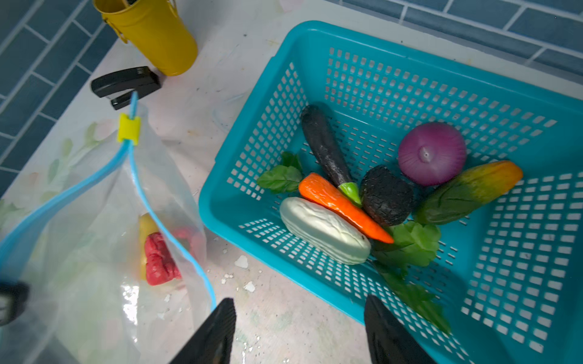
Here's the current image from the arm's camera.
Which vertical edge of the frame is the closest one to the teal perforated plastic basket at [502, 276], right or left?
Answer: right
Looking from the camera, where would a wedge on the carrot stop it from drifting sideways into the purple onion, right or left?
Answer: right
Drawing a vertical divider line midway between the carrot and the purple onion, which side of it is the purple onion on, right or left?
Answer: right
